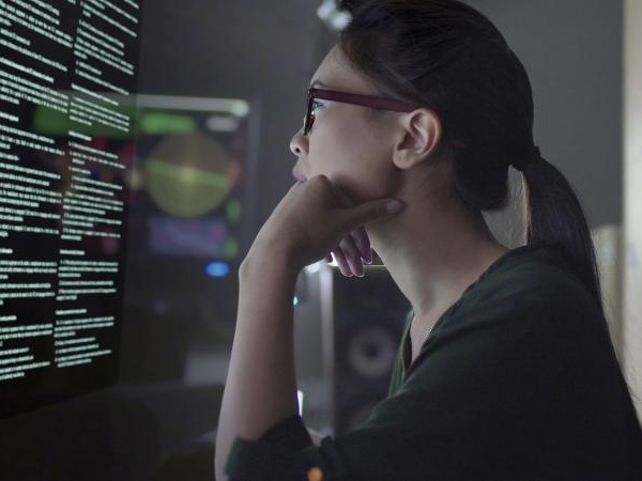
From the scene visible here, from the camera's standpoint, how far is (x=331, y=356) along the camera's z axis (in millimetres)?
1823

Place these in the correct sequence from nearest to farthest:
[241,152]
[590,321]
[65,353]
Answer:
[590,321] < [65,353] < [241,152]

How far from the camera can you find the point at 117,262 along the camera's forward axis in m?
1.20

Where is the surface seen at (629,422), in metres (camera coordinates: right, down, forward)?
(0.36, 0.21, 0.71)

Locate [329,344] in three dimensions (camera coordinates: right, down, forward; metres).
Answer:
(0.02, 0.32, 1.83)

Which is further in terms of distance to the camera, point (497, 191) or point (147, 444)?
point (147, 444)

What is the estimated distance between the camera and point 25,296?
3.00 feet

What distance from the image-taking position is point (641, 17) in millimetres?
2119

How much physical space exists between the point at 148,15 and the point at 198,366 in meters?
0.83

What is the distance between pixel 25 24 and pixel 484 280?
2.47 feet

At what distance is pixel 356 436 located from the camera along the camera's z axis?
1.84ft

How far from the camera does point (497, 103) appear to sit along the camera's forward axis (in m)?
0.79

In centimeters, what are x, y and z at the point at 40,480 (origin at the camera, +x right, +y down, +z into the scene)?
(-48, 41, 102)

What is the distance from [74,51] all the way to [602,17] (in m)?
1.92

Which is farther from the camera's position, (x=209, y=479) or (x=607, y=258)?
(x=607, y=258)

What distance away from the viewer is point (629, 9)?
2.17m

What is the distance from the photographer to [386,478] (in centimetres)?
54

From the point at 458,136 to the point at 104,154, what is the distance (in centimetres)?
68

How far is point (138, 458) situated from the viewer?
1.31m

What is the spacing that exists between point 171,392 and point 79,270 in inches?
19.1

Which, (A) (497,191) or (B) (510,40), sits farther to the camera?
(B) (510,40)

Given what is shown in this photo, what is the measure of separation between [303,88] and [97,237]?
821mm

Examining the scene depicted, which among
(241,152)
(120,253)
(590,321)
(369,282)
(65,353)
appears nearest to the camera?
(590,321)
